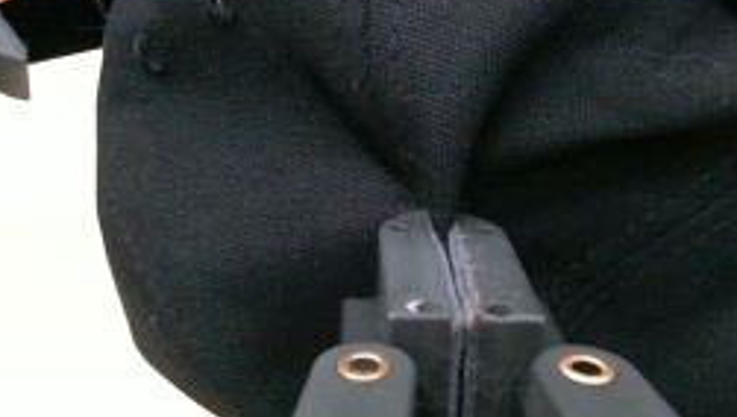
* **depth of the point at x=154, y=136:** 13.0cm.
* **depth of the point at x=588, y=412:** 6.2cm.
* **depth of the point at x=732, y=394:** 11.9cm.
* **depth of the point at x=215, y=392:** 12.9cm.
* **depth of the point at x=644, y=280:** 11.4cm.
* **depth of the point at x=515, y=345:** 7.6cm.
